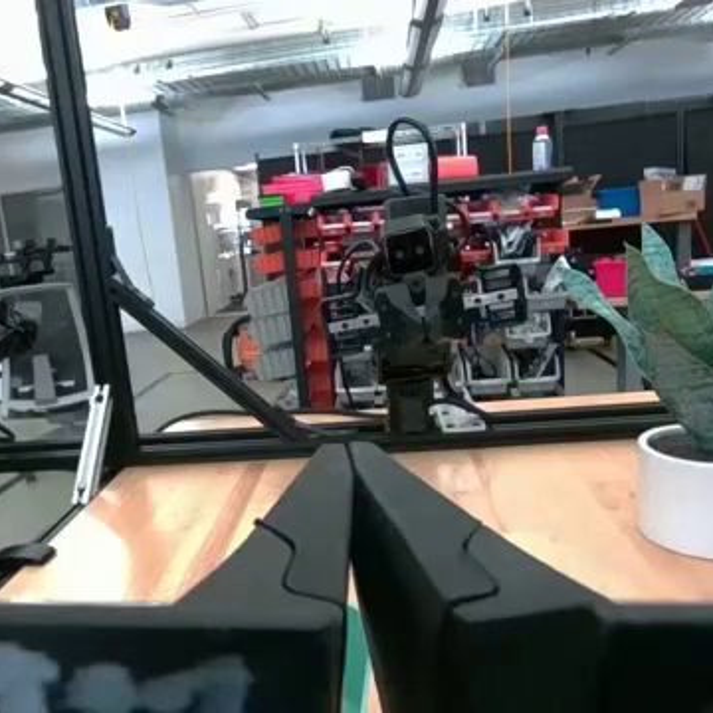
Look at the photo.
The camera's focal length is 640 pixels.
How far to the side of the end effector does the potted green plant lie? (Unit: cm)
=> right 28.0 cm
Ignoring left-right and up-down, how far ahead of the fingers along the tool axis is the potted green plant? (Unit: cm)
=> 31.3 cm
